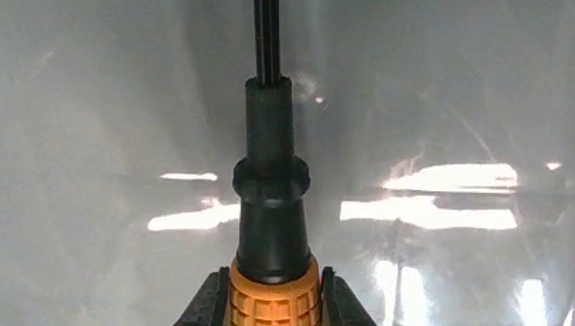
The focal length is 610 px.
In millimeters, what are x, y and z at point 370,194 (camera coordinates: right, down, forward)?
(22, 9, 160)

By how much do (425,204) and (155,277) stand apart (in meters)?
0.085

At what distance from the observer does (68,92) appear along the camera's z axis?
15.4 centimetres

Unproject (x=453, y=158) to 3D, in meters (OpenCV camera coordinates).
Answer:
(0.041, -0.001, 0.150)

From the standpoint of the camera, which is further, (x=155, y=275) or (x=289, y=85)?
(x=155, y=275)

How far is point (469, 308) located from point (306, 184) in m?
0.084

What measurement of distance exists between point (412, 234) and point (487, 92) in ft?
0.146

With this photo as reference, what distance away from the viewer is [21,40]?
147 mm

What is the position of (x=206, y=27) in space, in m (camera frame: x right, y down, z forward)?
(-0.018, -0.030, 0.140)

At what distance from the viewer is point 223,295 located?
12.3 cm

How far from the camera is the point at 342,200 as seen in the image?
0.162 metres

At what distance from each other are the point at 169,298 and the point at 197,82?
0.077 metres

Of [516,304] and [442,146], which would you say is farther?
[516,304]

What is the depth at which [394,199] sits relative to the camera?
160mm

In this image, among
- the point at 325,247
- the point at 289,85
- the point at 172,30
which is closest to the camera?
the point at 289,85

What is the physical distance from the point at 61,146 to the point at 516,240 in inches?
4.87

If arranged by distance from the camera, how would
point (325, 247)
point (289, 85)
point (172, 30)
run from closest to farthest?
1. point (289, 85)
2. point (172, 30)
3. point (325, 247)

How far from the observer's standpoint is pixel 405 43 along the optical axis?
0.447 feet

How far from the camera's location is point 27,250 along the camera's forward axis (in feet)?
0.610

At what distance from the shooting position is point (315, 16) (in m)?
0.136

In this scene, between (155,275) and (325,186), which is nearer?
(325,186)

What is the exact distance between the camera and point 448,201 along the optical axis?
15.8cm

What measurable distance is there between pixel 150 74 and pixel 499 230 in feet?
0.320
